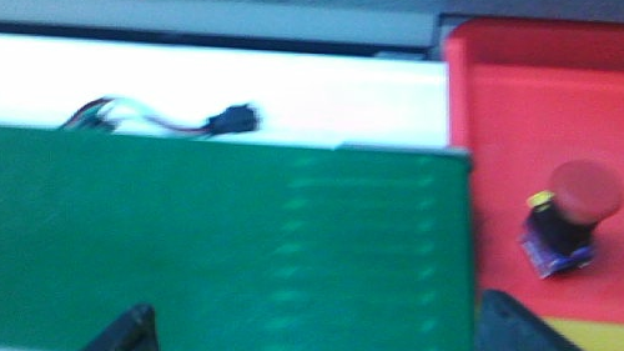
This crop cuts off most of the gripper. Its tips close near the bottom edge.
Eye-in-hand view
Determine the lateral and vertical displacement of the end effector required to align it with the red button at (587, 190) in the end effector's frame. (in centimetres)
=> right 14.4, then down 5.3
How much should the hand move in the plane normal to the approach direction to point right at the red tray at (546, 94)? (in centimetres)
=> right 17.7, then down 3.7
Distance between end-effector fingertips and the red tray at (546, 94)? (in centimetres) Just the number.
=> 41.6
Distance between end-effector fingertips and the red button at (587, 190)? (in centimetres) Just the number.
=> 26.2
